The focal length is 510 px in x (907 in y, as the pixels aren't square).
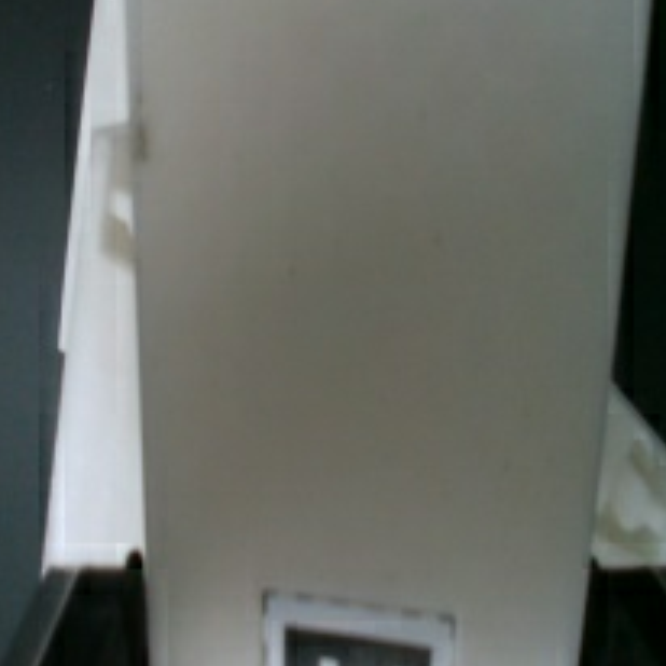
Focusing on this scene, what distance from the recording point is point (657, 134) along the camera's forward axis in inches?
8.39

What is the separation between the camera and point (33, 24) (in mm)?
218

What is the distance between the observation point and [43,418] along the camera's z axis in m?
0.247

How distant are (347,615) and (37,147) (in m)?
0.220

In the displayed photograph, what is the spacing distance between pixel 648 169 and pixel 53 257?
0.262m

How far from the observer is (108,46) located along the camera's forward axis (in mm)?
204

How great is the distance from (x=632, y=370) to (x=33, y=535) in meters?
0.290

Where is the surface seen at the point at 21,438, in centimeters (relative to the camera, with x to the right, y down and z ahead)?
(-15.3, 2.9, 25.0)

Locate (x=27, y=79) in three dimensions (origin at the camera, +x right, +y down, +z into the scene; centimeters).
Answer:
(-13.3, -6.2, 22.2)

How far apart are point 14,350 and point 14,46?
0.259ft

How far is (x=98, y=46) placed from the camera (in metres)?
0.210

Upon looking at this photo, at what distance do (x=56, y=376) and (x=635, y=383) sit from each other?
10.51 inches

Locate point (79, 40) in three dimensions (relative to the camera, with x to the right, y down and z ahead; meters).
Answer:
(-0.109, -0.071, 0.219)

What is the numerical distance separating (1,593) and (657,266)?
0.328 m

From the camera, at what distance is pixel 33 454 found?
0.823 ft

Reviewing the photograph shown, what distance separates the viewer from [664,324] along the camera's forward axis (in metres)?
0.225

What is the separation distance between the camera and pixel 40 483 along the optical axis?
253mm

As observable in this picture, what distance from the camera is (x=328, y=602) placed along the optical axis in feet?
0.211
